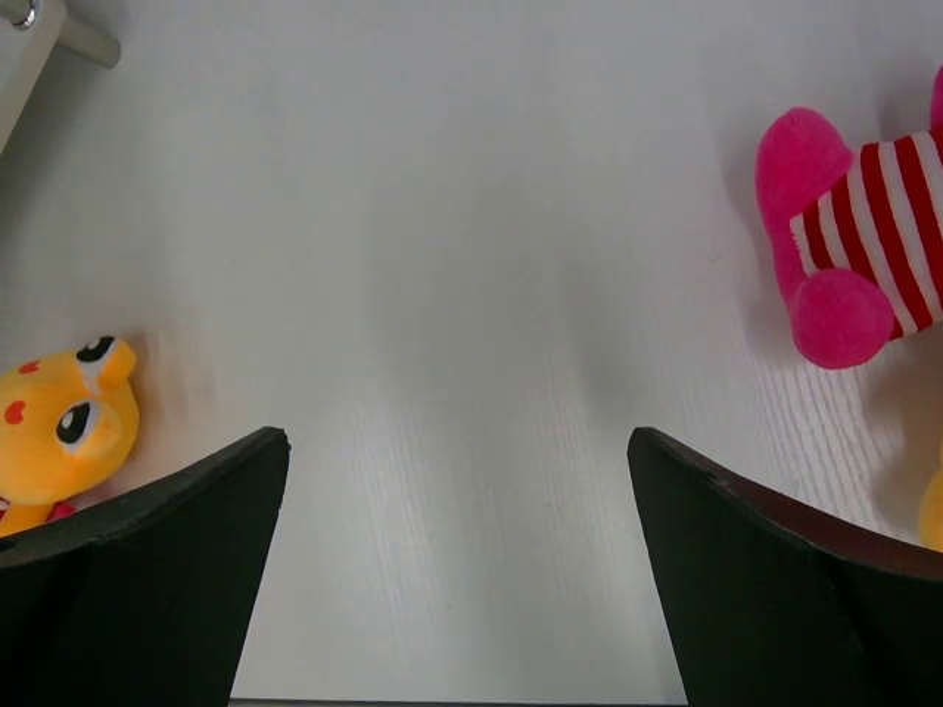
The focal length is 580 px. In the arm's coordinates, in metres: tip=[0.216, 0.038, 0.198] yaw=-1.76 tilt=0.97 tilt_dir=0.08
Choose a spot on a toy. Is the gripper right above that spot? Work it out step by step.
Toy: pixel (67, 404)
Where the gripper would land: (583, 408)
Gap right in the image ≈ -0.334 m
Gap up in the image ≈ -0.001 m
Image right, in the arm's axes = (cos(yaw), sin(yaw)) = (cos(-1.76), sin(-1.76)) = (-0.188, -0.982)
Image up, in the arm's axes = (-sin(yaw), cos(yaw)) = (0.982, -0.188)
Move = gap right × image right + gap up × image up = -0.334 × (-0.188, -0.982) + (-0.001) × (0.982, -0.188) = (0.062, 0.328) m
New position = tip + move = (0.216, 0.038) + (0.062, 0.328) = (0.278, 0.366) m
Distance to move = √(0.062² + 0.328²) = 0.334 m
Lined up (within 0.02 m)? 0.334 ≥ 0.02, so no
